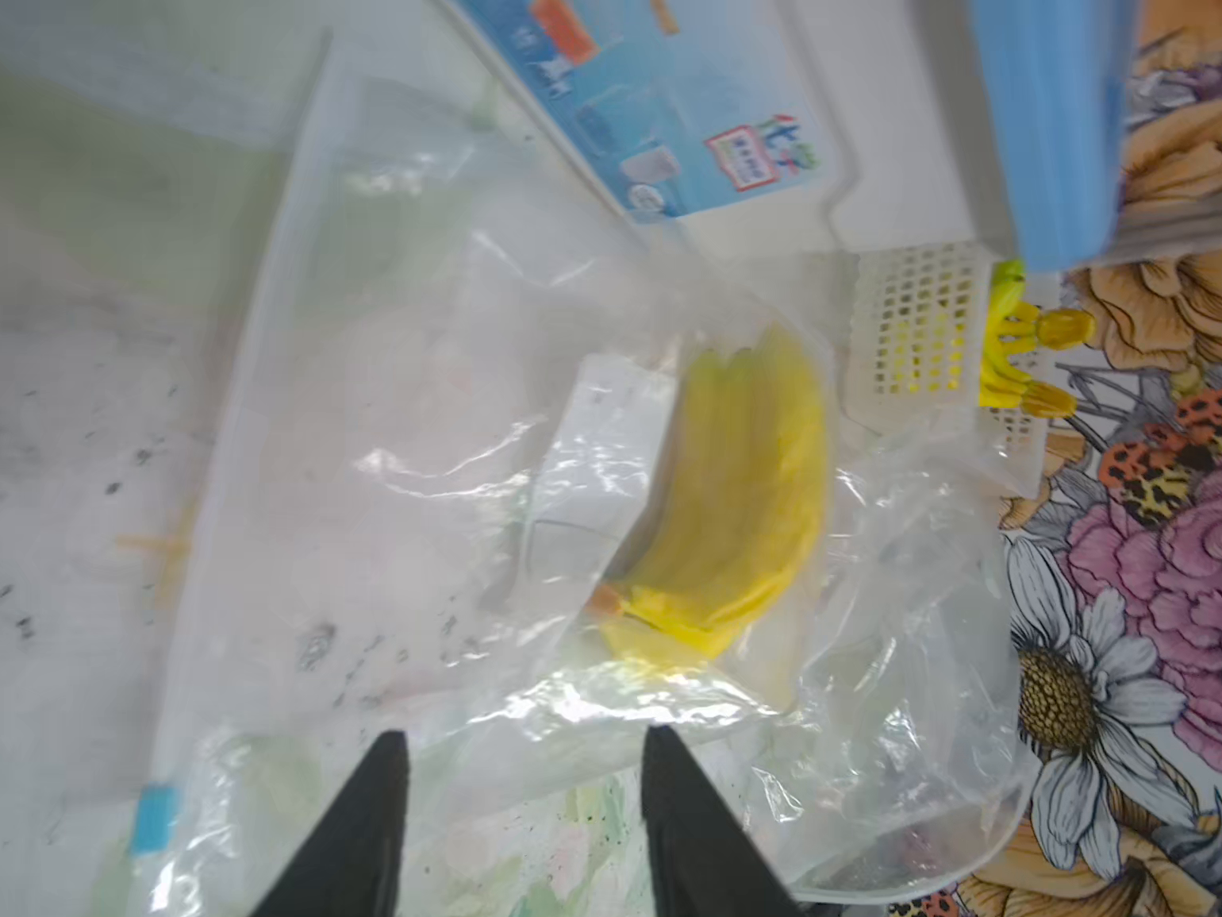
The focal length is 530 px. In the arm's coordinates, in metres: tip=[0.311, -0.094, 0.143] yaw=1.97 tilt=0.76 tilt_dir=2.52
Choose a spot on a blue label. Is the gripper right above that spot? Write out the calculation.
Blue label: pixel (662, 81)
Going straight down, the gripper lands at: (309, 580)
Offset right in the picture ≈ 0.113 m
Offset up in the picture ≈ 0.170 m
Picture right, in the arm's axes = (cos(yaw), sin(yaw)) = (cos(1.97), sin(1.97)) = (-0.389, 0.921)
Picture up, in the arm's axes = (-sin(yaw), cos(yaw)) = (-0.921, -0.389)
Move = offset right × picture right + offset up × picture up = 0.113 × (-0.389, 0.921) + 0.170 × (-0.921, -0.389) = (-0.201, 0.038) m
Target = tip + move = (0.311, -0.094) + (-0.201, 0.038) = (0.110, -0.056) m
Distance to move = √((-0.201)² + 0.038²) = 0.205 m
Lined up (within 0.02 m)? 0.205 ≥ 0.02, so no
